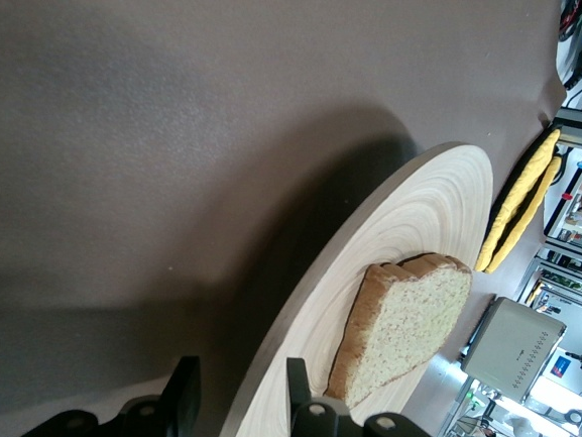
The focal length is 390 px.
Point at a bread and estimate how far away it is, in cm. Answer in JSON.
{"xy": [408, 307], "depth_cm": 28.6}
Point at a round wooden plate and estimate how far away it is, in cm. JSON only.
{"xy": [432, 206], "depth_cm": 26.1}
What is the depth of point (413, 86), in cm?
23.7
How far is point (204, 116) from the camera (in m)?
0.14
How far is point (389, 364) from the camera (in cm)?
31.4
